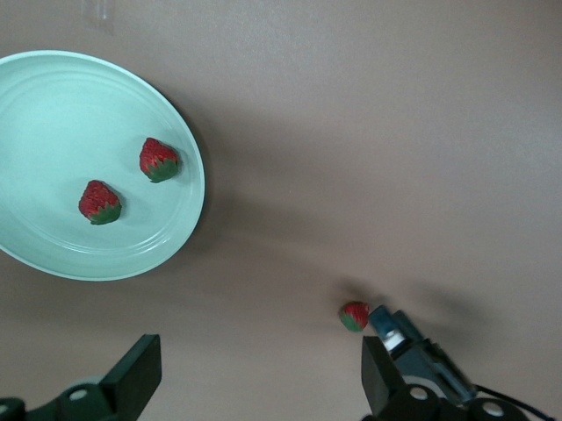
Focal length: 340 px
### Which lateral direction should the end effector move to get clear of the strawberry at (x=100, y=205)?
right

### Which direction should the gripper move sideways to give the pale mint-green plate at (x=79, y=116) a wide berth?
right

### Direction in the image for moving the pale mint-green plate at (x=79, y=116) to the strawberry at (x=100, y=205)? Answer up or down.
down

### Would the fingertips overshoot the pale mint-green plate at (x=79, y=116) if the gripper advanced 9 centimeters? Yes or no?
no

